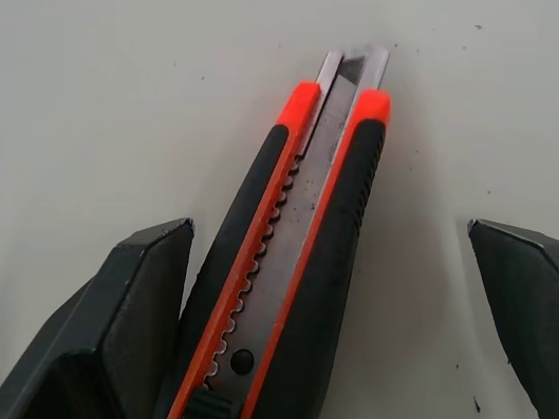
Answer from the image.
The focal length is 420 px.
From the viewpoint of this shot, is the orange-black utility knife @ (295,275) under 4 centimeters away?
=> no
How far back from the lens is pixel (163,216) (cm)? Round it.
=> 11 centimeters
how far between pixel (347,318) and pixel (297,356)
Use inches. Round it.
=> 1 inch
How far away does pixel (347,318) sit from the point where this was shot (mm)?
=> 97 millimeters
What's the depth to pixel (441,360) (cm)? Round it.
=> 9 centimeters
